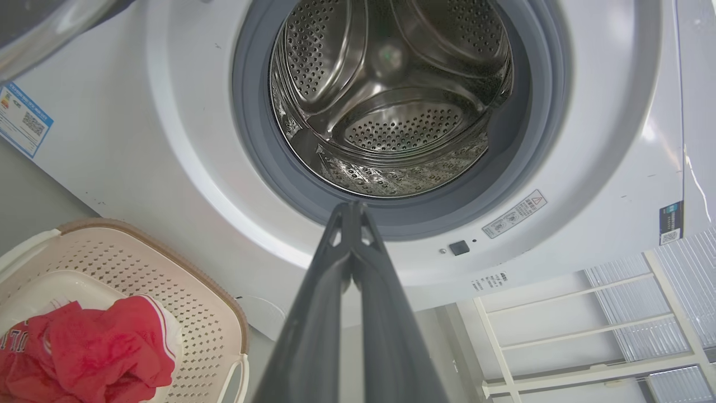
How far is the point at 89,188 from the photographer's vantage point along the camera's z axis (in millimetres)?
397

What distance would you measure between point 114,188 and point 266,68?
0.291m

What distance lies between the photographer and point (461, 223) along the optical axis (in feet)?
1.202

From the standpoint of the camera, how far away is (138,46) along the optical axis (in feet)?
0.875

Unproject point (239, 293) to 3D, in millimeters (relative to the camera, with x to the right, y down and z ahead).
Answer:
(-215, 183, 506)

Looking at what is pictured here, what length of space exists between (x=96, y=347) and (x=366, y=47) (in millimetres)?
678

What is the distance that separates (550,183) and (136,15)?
0.467 metres

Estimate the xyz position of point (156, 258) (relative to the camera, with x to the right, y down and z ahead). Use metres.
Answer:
(-0.283, 0.091, 0.387)

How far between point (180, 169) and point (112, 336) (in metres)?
0.222

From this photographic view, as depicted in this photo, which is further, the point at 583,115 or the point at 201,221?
the point at 201,221

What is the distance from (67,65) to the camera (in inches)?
11.29

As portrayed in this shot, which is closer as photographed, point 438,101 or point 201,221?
point 201,221

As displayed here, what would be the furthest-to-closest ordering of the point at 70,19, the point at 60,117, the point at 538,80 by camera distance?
the point at 60,117, the point at 538,80, the point at 70,19

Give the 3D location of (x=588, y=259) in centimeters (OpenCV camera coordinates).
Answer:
(30.6, 8.6, 35.2)

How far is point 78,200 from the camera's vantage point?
43.4 cm

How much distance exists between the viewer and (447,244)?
1.300ft

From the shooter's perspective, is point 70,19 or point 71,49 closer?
point 70,19

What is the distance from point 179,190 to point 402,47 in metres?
0.521

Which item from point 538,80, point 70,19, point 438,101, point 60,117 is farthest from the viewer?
point 438,101

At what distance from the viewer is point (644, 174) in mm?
278

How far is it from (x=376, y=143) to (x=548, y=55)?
525mm

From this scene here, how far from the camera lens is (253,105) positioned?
1.023 feet

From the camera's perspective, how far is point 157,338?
0.391 metres
